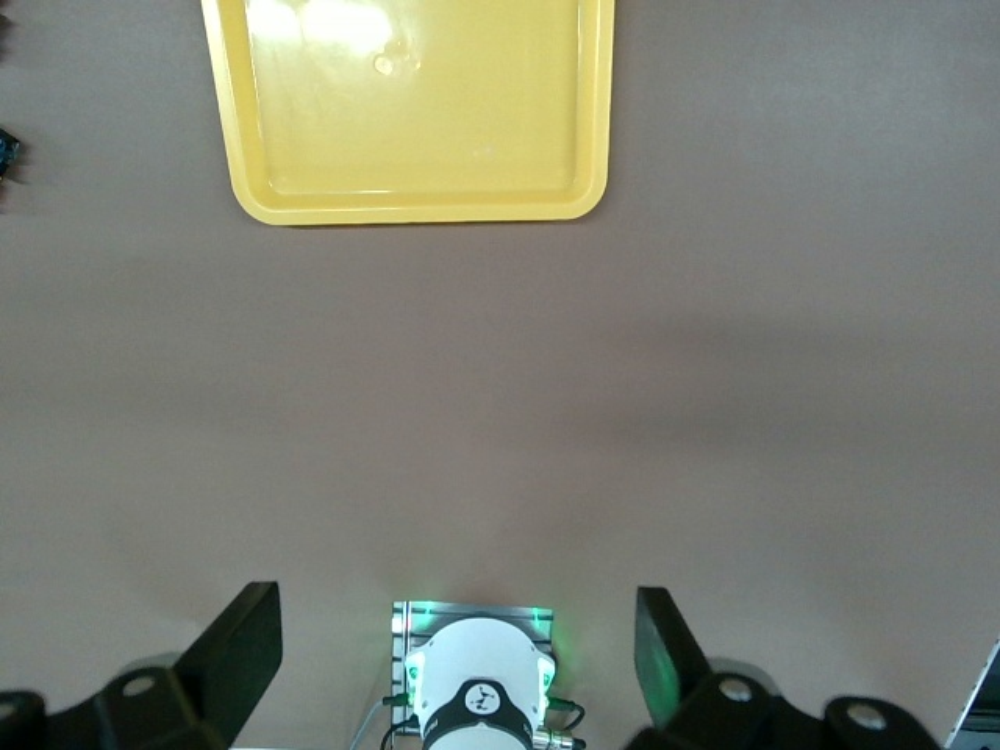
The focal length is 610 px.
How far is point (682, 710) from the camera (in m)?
0.104
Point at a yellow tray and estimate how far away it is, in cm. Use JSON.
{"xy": [369, 110], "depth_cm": 53.9}
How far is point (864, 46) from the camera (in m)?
0.524
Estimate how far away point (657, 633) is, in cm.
12.6
